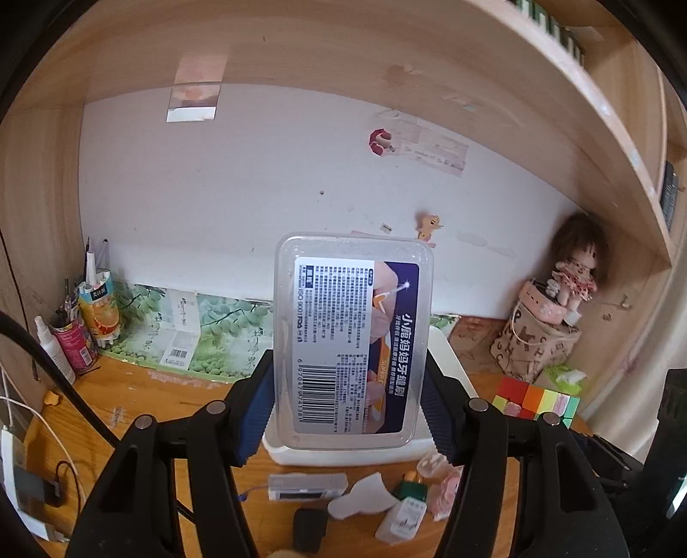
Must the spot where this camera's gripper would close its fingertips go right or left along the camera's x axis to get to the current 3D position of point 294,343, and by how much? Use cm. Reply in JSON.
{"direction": "left", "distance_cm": 1.8}

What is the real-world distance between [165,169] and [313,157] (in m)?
0.232

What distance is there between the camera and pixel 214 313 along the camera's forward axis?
44.0 cm

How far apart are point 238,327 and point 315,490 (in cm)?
32.5

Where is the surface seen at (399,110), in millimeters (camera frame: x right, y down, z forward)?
(82, -260, 319)

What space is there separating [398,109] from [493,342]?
1.921ft

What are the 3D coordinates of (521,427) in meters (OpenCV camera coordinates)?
(0.057, 0.046, 0.062)

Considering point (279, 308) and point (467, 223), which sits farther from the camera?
point (467, 223)

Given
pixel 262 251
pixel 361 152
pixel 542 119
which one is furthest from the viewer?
pixel 262 251

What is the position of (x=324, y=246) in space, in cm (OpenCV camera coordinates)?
(-0.7, -1.4, 9.3)

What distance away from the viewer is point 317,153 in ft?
1.120

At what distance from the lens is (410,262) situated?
0.094 metres

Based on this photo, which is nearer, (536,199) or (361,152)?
(361,152)

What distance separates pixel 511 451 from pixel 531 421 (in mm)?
14

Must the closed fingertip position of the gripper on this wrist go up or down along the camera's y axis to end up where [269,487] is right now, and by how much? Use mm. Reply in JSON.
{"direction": "down", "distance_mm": 179}

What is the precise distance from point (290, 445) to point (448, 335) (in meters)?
0.534

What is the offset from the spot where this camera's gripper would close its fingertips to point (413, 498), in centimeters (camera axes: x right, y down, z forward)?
(8.0, 21.1, 9.5)

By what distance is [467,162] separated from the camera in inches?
14.70

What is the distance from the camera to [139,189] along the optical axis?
30.9 centimetres

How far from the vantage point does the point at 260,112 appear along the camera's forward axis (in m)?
0.296

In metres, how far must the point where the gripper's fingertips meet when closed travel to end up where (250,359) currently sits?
0.364

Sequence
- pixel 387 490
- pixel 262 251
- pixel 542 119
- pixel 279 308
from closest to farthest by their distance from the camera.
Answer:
pixel 279 308 → pixel 542 119 → pixel 387 490 → pixel 262 251

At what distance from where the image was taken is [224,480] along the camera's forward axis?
0.147 feet

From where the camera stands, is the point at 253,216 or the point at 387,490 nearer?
the point at 387,490

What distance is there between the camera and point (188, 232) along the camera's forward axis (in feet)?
1.193

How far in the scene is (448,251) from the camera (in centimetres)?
45.3

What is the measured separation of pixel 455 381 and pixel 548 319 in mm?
538
